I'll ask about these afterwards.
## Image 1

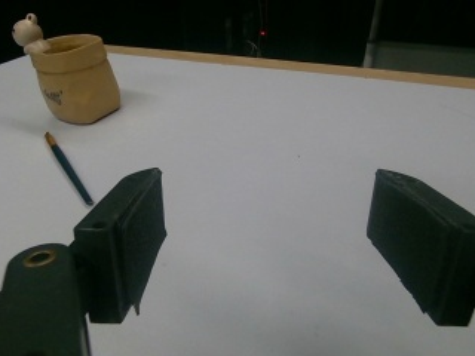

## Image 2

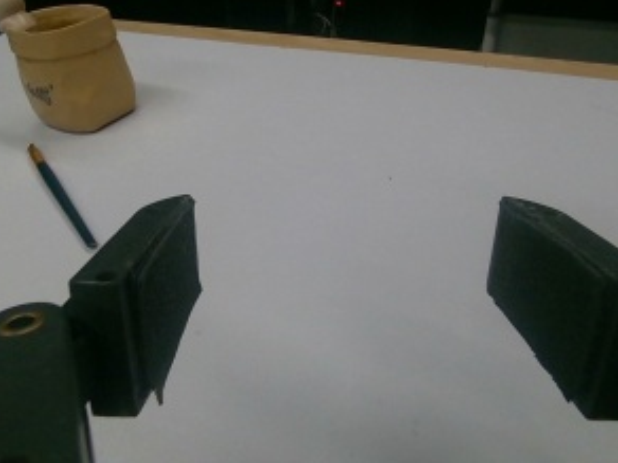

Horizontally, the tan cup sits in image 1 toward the left.
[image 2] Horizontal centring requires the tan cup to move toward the right.
